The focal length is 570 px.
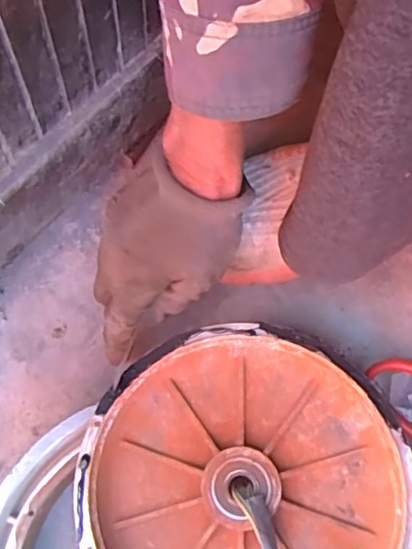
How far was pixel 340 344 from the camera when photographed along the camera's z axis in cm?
48.6

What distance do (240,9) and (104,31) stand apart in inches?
5.45

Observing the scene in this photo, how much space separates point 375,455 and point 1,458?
0.900ft

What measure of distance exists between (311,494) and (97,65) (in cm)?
33.5

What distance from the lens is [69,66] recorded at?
39.2 centimetres

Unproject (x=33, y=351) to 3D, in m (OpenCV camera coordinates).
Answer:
(-0.142, 0.063, 0.465)

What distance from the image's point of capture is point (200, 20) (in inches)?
12.14

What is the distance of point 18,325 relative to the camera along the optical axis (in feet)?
1.553

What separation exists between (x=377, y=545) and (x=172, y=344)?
187 millimetres

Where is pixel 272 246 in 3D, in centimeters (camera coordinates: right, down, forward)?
(5.3, -2.2, 46.1)

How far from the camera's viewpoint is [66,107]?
1.365 ft

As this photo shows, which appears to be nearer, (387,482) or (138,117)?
(387,482)

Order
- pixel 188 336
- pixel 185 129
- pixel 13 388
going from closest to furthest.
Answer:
pixel 185 129, pixel 188 336, pixel 13 388

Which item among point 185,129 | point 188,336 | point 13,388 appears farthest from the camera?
point 13,388

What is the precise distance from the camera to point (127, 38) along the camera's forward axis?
0.428 m

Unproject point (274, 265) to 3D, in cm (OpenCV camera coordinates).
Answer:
(5.5, -0.7, 46.8)

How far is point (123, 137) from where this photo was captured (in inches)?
19.42

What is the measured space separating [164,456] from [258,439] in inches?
2.60

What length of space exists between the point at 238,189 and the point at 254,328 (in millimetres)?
97

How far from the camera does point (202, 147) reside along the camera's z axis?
35.9 cm

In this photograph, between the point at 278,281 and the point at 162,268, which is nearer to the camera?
the point at 162,268

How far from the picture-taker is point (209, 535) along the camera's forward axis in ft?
1.225

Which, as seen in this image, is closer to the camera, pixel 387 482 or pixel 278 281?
pixel 387 482
